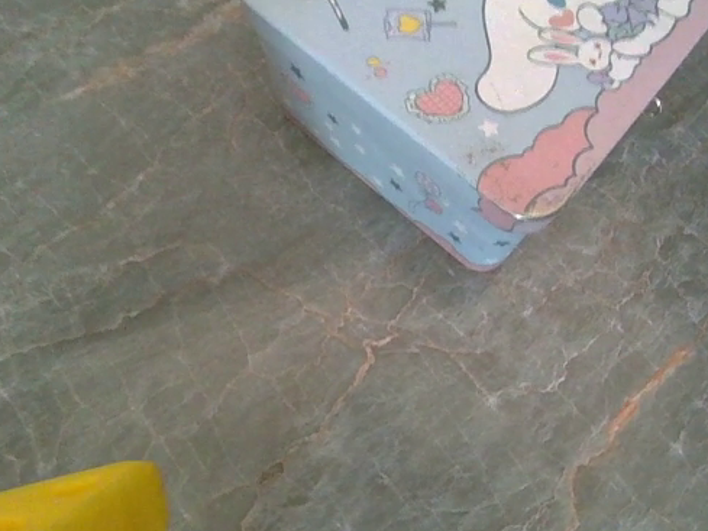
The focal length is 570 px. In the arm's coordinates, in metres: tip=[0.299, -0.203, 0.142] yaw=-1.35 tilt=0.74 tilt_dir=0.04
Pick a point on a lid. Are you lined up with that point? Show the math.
Lid: at (516, 39)
Spot straight below the gripper: (392, 448)
Error right in the picture ≈ 0.034 m
Error up in the picture ≈ 0.128 m
Picture right, in the arm's axes = (cos(yaw), sin(yaw)) = (cos(-1.35), sin(-1.35)) = (0.219, -0.976)
Picture up, in the arm's axes = (-sin(yaw), cos(yaw)) = (0.976, 0.219)
Move = error right × picture right + error up × picture up = 0.034 × (0.219, -0.976) + 0.128 × (0.976, 0.219) = (0.132, -0.005) m
New position = tip + move = (0.299, -0.203) + (0.132, -0.005) = (0.431, -0.208) m
Distance to move = √(0.132² + (-0.005)²) = 0.132 m
Lined up (within 0.02 m)? 0.132 ≥ 0.02, so no
